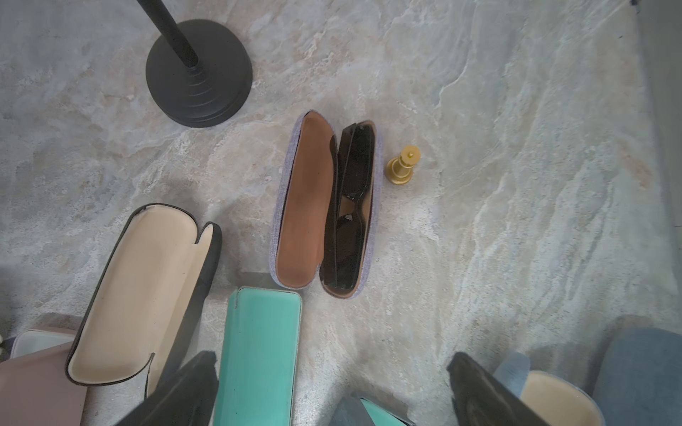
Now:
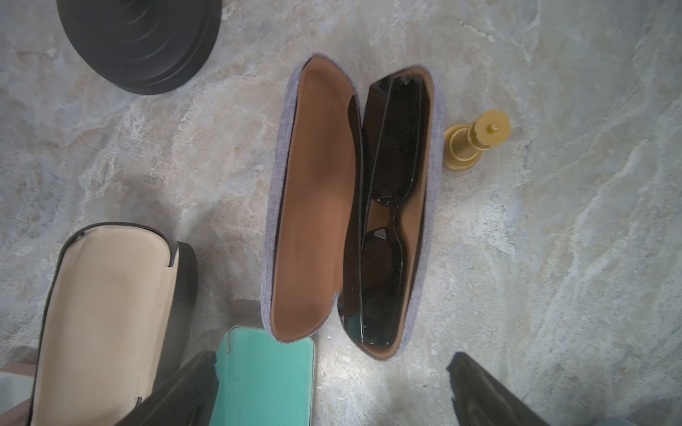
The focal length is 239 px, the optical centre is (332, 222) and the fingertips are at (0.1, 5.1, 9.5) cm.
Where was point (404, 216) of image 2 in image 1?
[362, 206]
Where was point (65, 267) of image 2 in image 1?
[127, 232]
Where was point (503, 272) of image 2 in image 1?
[432, 253]
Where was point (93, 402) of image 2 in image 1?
[115, 355]
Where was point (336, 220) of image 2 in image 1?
[320, 210]
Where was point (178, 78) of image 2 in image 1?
[218, 119]
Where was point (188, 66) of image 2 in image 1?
[227, 112]
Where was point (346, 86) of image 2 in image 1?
[329, 130]
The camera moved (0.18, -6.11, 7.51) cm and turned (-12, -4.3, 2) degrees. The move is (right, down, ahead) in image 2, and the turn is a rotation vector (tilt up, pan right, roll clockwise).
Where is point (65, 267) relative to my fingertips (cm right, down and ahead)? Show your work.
Same point in image 1: (127, 232)
Lens distortion: small
With the camera's turn undone = (127, 232) rotated by (12, 4.3, -2) degrees = (154, 189)
Parallax in x = 154 − 65 = 89 px
Pixels from centre = 154 − 332 = -178 px
Depth = (focal length × move right − pixels from centre × move ahead) / parallax = (239 × 0.18 − (-178) × 7.51) / 89 = (43.02 − (-1336.78)) / 89 = 1379.8 / 89 = 15.5 cm
Right of the camera ≈ -17.4 cm
Down from the camera ≈ 2.6 cm
From the fingertips = (right, down, depth) − fingertips = (-17.4, 2.6, 15.5) − (0.1, 5.1, 9.5) = (-17.5, -2.5, 6.0) cm
Between the fingers? no
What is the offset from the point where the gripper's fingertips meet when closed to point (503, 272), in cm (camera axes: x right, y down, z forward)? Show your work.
Same point in image 1: (432, 253)
Lens distortion: small
With the camera's turn undone = (432, 253) rotated by (12, 4.3, -2) degrees = (454, 199)
Parallax in y = 199 − 272 = -73 px
Pixels from centre = 199 − 222 = -23 px
Depth = (focal length × move down − pixels from centre × move ahead) / parallax = (239 × (-6.11) − (-23) × 7.51) / (-73) = (-1460.29 − (-172.73)) / (-73) = -1287.56 / (-73) = 17.6 cm
Right of the camera ≈ 12.6 cm
Down from the camera ≈ 3.4 cm
From the fingertips = (right, down, depth) − fingertips = (12.6, 3.4, 17.6) − (0.1, 5.1, 9.5) = (12.5, -1.7, 8.1) cm
Between the fingers? no
